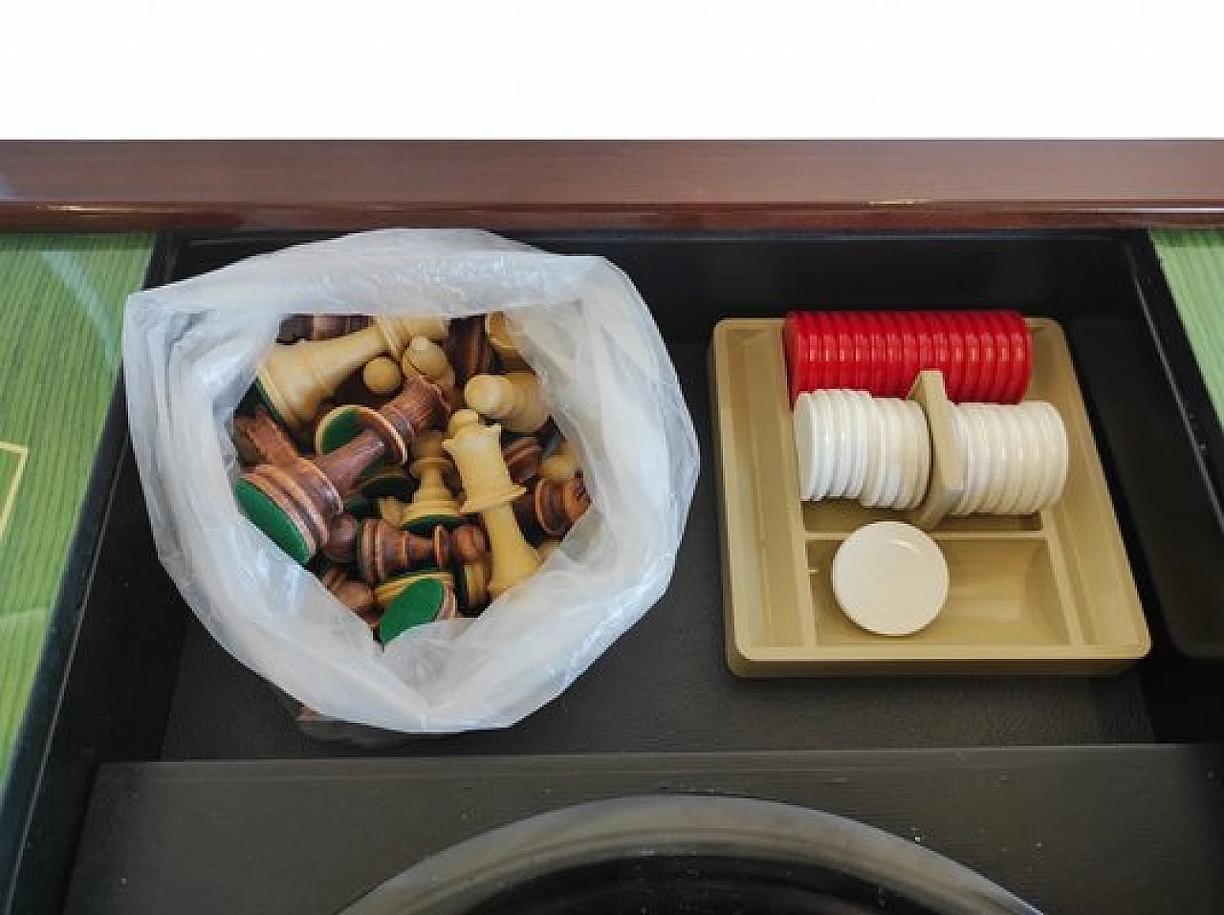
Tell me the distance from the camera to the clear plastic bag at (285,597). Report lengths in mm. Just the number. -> 475
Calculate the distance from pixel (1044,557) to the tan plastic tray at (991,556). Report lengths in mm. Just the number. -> 16
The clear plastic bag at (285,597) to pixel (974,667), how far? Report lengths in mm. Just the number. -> 185
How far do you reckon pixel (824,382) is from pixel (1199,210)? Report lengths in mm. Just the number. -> 115
